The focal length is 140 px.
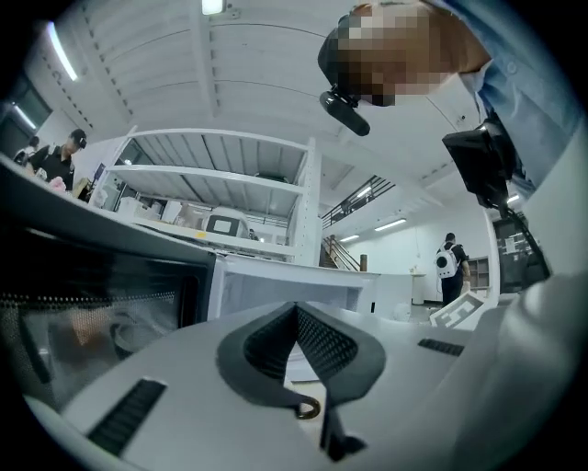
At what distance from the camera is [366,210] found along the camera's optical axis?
3.820 m

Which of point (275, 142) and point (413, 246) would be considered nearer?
point (275, 142)

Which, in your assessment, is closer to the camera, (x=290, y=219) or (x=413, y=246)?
(x=290, y=219)

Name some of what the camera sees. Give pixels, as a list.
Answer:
- dark door (93, 304)

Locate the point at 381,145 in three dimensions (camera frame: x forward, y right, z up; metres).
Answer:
(1.739, 1.379, 1.421)

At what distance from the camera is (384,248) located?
406.1 cm

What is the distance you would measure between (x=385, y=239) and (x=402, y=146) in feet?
10.477

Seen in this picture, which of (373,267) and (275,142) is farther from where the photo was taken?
(373,267)

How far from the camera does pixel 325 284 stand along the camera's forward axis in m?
0.251

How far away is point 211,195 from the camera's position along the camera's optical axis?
1.132m

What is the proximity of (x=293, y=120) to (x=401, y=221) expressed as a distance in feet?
11.894

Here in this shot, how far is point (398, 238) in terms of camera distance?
11.990 feet

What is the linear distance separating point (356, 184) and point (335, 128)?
291.5 cm

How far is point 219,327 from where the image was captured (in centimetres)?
6.9

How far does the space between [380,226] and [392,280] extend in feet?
15.738

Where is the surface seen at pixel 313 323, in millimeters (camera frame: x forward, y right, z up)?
(86, 14, -60)

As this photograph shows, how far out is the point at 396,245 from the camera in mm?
3669

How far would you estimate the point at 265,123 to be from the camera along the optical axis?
1644mm
